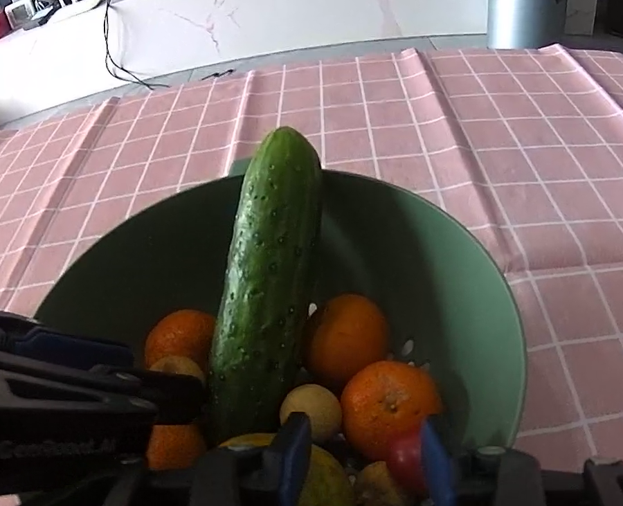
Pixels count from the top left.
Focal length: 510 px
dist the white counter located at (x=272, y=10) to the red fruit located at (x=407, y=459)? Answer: Around 1604 mm
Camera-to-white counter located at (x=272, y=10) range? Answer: Around 1523 mm
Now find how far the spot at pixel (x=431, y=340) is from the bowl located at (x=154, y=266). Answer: Around 134 mm
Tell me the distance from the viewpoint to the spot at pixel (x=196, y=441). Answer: Around 196 mm
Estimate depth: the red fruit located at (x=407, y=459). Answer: Around 172 mm
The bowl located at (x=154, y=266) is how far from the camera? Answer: Around 243 mm
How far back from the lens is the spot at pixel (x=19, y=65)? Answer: Around 1553 mm
